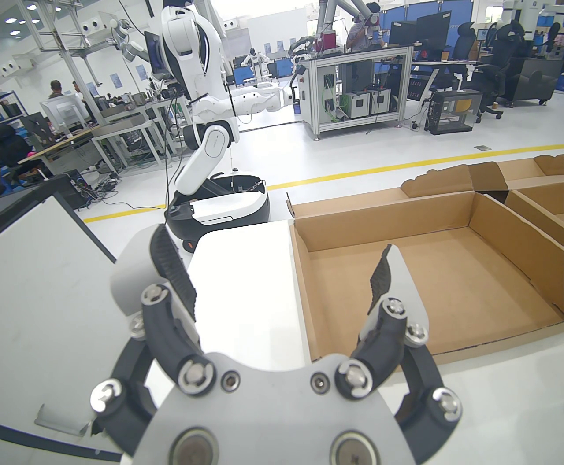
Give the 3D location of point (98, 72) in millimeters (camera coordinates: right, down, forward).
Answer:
(-3400, -3138, 3721)

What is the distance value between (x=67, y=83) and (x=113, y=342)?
16.700 feet

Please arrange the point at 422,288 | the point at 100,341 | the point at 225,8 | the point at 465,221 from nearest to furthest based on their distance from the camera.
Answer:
1. the point at 422,288
2. the point at 465,221
3. the point at 100,341
4. the point at 225,8

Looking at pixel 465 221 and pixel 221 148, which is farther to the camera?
pixel 221 148

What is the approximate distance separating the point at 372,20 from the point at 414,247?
3561mm

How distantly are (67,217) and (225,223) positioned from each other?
0.94 metres

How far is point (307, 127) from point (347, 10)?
155.1 cm

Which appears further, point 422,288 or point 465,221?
point 465,221

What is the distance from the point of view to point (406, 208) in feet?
1.15

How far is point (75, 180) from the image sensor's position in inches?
100.99

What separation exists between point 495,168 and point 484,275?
0.20m

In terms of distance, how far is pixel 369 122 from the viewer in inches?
110.01

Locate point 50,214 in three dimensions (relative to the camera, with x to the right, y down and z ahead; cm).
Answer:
(-42.2, -3.9, 36.8)

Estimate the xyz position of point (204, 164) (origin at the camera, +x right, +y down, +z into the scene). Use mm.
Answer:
(-428, -433, 1275)

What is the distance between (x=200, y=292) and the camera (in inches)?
14.12

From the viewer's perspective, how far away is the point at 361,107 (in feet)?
8.88

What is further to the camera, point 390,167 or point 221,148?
point 390,167

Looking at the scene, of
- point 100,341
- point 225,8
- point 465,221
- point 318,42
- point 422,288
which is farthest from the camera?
point 225,8

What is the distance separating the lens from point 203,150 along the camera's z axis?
1.21 meters

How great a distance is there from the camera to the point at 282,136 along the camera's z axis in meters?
3.22

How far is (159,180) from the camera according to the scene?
8.998ft

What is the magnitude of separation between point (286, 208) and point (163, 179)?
190.1cm

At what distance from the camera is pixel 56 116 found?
276.0 centimetres
